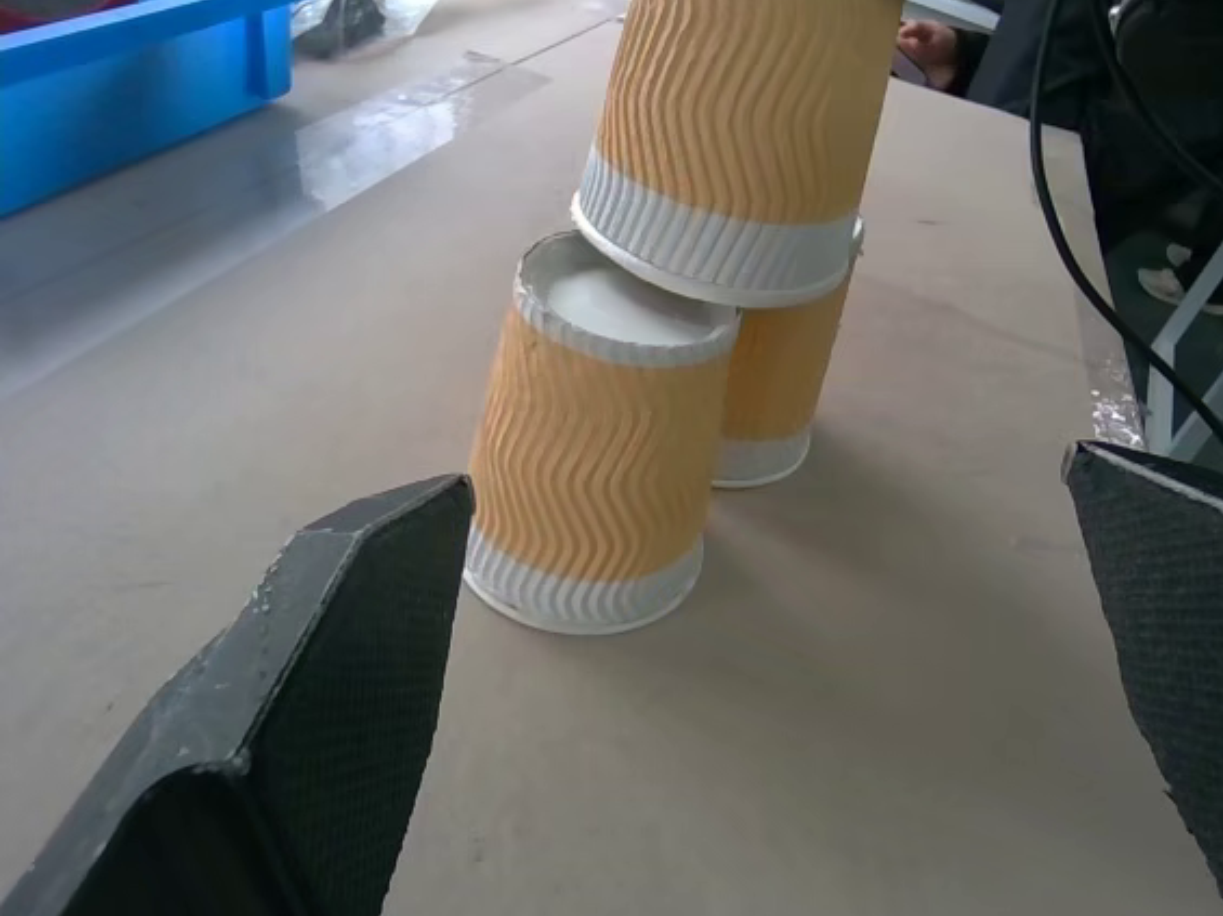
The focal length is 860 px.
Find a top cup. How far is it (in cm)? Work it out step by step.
Pixel: (724, 180)
Edge pixels: (613, 73), (875, 129)
Span in pixels = sqrt((875 - 613)^2 + (129 - 73)^2) = 268 px
Real span ≈ 6.3 cm
Depth = focal length * real span / span in pixels = 860 * 6.3 / 268 = 20.2 cm
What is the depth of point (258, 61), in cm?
40.1
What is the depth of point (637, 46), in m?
0.187
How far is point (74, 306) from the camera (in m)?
0.284
